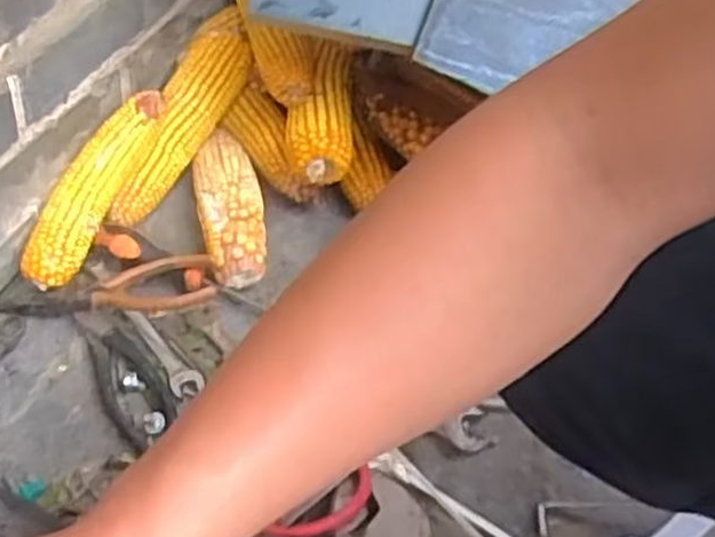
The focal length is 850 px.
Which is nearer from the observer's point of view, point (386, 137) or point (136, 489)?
point (136, 489)

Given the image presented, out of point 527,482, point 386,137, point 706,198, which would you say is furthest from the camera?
point 386,137

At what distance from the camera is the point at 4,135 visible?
59.0 centimetres

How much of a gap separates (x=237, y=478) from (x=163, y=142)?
0.450 meters

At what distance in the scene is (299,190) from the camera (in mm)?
752

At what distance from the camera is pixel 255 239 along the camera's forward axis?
0.696 metres

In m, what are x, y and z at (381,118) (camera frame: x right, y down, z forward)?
(0.017, -0.128, 0.732)

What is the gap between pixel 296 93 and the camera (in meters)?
0.700

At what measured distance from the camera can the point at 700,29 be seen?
289 millimetres

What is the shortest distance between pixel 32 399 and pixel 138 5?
0.338m

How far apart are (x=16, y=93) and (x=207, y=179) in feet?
0.624

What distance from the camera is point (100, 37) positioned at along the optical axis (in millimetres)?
662

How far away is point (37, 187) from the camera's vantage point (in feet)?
2.147

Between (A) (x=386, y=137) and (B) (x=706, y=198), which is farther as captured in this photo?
(A) (x=386, y=137)

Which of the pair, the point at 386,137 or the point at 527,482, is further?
the point at 386,137

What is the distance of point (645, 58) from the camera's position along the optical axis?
299 mm

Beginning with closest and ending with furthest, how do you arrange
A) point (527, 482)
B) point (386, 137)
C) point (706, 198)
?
point (706, 198)
point (527, 482)
point (386, 137)

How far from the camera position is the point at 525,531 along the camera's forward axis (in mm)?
610

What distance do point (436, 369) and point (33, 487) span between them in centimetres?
37.2

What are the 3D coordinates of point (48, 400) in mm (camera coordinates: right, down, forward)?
(-231, 98, 615)

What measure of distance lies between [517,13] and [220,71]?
24.9cm

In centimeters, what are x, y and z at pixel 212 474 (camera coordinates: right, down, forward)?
(-5.5, 7.5, 31.4)
